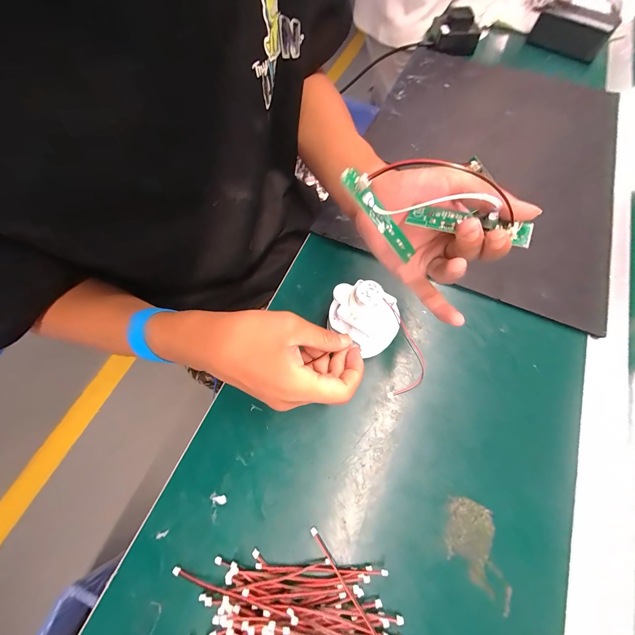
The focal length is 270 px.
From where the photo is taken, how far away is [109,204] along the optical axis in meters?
0.252

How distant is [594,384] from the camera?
31.4 cm

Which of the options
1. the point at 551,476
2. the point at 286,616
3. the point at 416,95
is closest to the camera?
the point at 286,616

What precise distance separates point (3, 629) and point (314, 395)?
1.479 m

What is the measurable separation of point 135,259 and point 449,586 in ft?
1.313

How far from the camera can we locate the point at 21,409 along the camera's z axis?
1.334 m

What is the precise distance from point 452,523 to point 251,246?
0.340 meters

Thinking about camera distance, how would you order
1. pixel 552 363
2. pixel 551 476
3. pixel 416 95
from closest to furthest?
pixel 551 476 < pixel 552 363 < pixel 416 95

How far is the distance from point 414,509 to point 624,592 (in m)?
0.280

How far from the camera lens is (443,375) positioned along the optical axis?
29.5 cm

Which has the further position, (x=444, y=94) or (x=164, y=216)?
(x=444, y=94)

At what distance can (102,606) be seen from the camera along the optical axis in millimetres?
221

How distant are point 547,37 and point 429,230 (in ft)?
2.063

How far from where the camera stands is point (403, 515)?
242mm

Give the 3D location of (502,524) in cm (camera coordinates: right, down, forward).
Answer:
(16.0, 17.9, 23.5)

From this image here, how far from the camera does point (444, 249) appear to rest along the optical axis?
0.725ft

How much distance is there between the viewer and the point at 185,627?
21.5 centimetres

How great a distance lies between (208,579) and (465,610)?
0.207m

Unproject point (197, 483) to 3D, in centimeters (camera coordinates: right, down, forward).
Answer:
(-11.2, 15.4, 25.4)

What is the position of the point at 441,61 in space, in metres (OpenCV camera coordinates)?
(0.225, -0.464, 0.496)

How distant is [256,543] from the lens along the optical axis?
23.4 centimetres

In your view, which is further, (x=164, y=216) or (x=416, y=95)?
(x=416, y=95)
